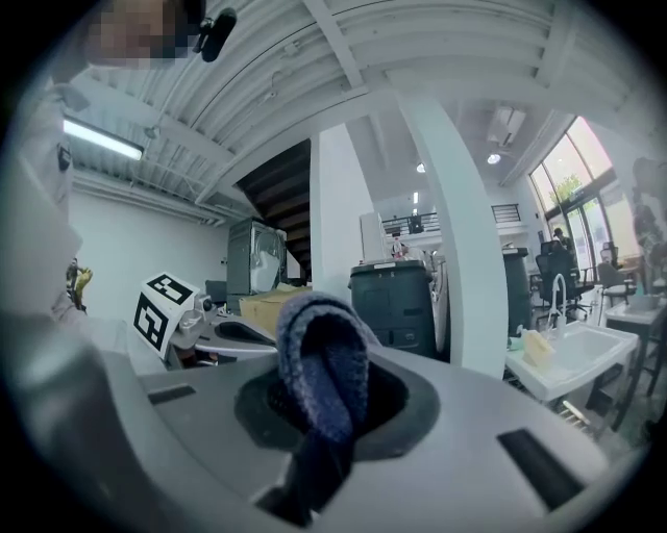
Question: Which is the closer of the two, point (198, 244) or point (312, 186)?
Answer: point (312, 186)

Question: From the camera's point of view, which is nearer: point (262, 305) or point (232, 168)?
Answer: point (262, 305)

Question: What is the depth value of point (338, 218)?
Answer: about 5 feet

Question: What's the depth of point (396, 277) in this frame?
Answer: about 3 feet

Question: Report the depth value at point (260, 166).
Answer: about 6 feet

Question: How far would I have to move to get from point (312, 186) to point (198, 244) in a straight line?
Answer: about 10 feet

